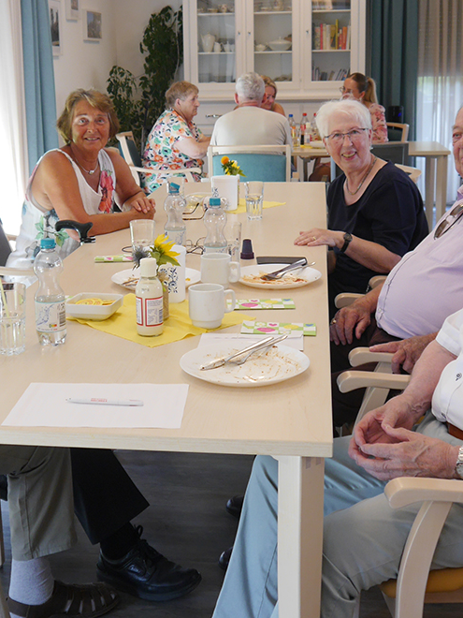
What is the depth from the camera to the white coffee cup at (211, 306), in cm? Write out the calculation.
Edge pixels: (188, 305), (235, 305)
Actual size across the view ≈ 10.1 cm
Size in the image = 235 − 188 = 47 px
Focal length ≈ 810 px
Distance from the camera = focal length × actual size ÷ size in the image = 810 × 10.1 ÷ 47 = 174.1 cm
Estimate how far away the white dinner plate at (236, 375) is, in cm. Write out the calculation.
Edge pixels: (180, 363), (308, 366)
Actual size across the view ≈ 24.0 cm
Size in the image = √((308 − 180)² + (366 − 363)²) = 128 px
Distance from the camera = focal length × actual size ÷ size in the image = 810 × 24.0 ÷ 128 = 151.9 cm
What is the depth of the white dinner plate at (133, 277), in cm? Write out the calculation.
Edge pixels: (111, 280), (199, 277)
Actual size across the view ≈ 23.8 cm
Size in the image = √((199 − 111)² + (280 − 277)²) = 88 px
Distance from the camera = focal length × actual size ÷ size in the image = 810 × 23.8 ÷ 88 = 219.1 cm
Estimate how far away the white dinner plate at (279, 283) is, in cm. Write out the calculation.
Edge pixels: (240, 277), (322, 276)
Actual size across the view ≈ 21.6 cm
Size in the image = √((322 − 240)² + (277 − 276)²) = 82 px
Distance from the camera = focal length × actual size ÷ size in the image = 810 × 21.6 ÷ 82 = 213.4 cm
